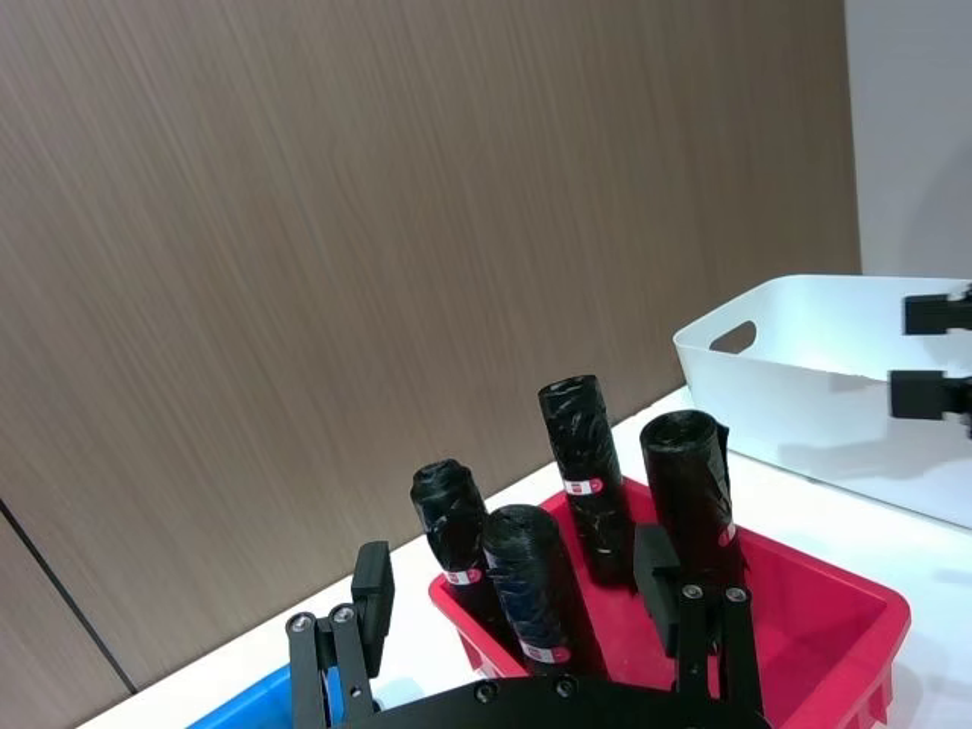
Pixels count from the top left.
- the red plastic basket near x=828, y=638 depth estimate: 343 mm
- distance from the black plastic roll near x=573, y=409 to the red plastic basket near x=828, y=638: 203 mm
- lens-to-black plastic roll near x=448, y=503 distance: 373 mm
